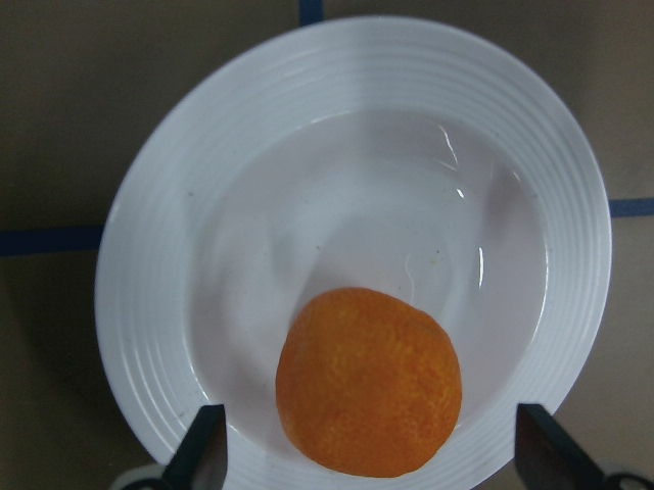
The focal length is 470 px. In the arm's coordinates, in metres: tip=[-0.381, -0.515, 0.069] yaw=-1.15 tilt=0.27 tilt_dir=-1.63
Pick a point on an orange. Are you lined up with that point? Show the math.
Orange: at (369, 387)
Going straight down, the gripper lands at: (357, 400)
Offset right in the picture ≈ 0.005 m
Offset up in the picture ≈ 0.004 m
Picture right, in the arm's axes = (cos(yaw), sin(yaw)) = (cos(-1.15), sin(-1.15)) = (0.408, -0.913)
Picture up, in the arm's axes = (-sin(yaw), cos(yaw)) = (0.913, 0.408)
Move = offset right × picture right + offset up × picture up = 0.005 × (0.408, -0.913) + 0.004 × (0.913, 0.408) = (0.006, -0.003) m
Target = tip + move = (-0.381, -0.515) + (0.006, -0.003) = (-0.375, -0.518) m
Length of the move = √(0.006² + (-0.003)²) = 0.007 m
Lined up (within 0.02 m)? 0.007 < 0.02, so yes
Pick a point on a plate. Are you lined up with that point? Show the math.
Plate: at (389, 155)
Going straight down, the gripper lands at: (357, 400)
Offset right in the picture ≈ 0.029 m
Offset up in the picture ≈ 0.084 m
Picture right, in the arm's axes = (cos(yaw), sin(yaw)) = (cos(-1.15), sin(-1.15)) = (0.408, -0.913)
Picture up, in the arm's axes = (-sin(yaw), cos(yaw)) = (0.913, 0.408)
Move = offset right × picture right + offset up × picture up = 0.029 × (0.408, -0.913) + 0.084 × (0.913, 0.408) = (0.089, 0.008) m
Target = tip + move = (-0.381, -0.515) + (0.089, 0.008) = (-0.292, -0.507) m
Length of the move = √(0.089² + 0.008²) = 0.089 m
Lined up (within 0.02 m)? 0.089 ≥ 0.02, so no
